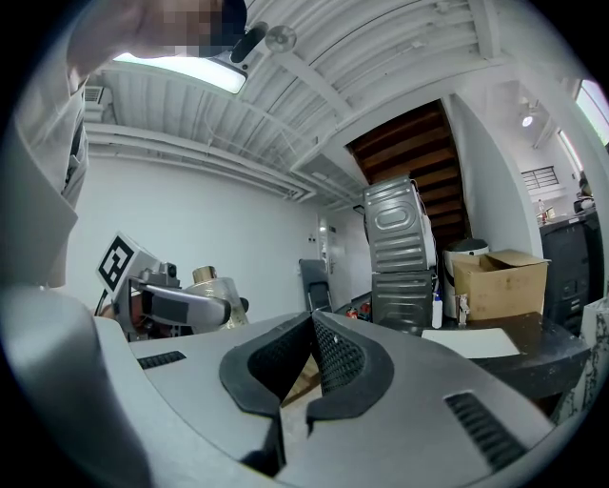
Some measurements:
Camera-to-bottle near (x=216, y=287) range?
0.13 m
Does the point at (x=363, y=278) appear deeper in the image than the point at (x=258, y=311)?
Yep
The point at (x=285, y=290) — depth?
2.12 m
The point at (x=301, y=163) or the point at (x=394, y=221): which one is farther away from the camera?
The point at (x=301, y=163)
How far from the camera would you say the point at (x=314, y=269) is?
2.42 m
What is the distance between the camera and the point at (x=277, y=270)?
2.10 m
